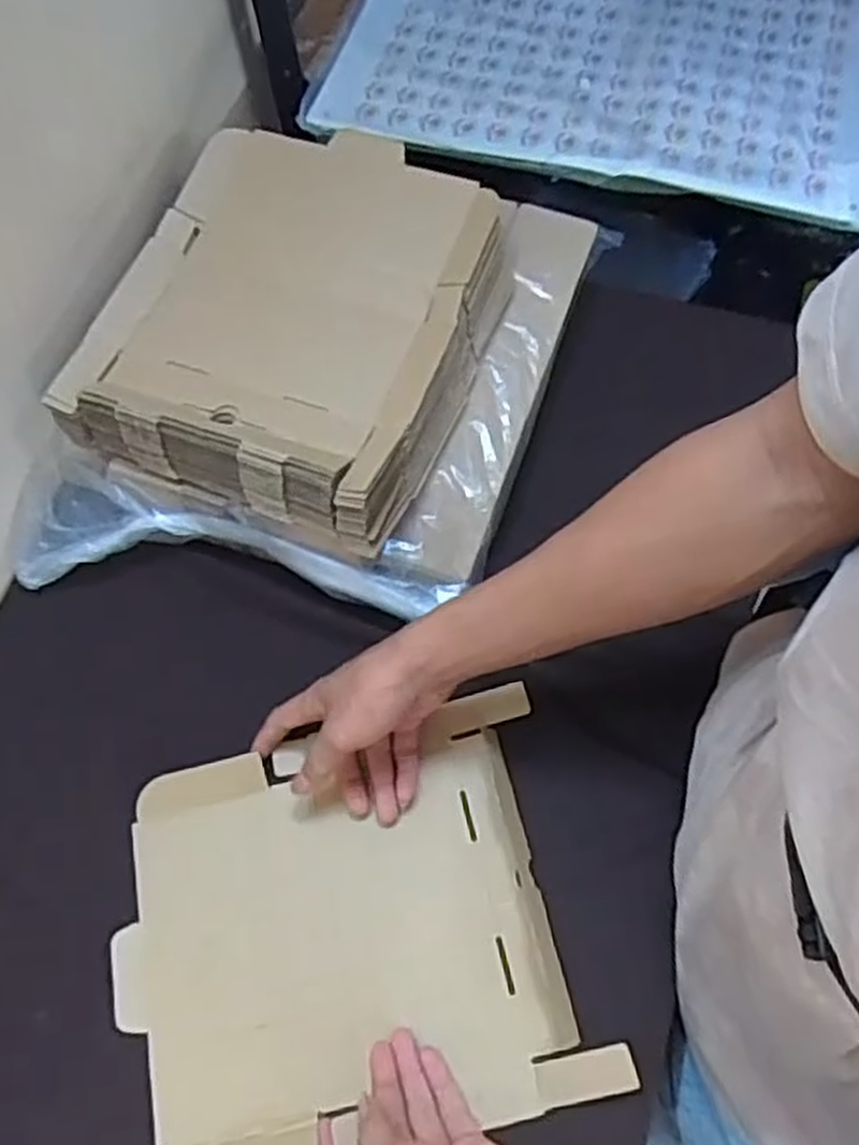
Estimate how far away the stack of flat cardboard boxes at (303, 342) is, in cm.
64.9
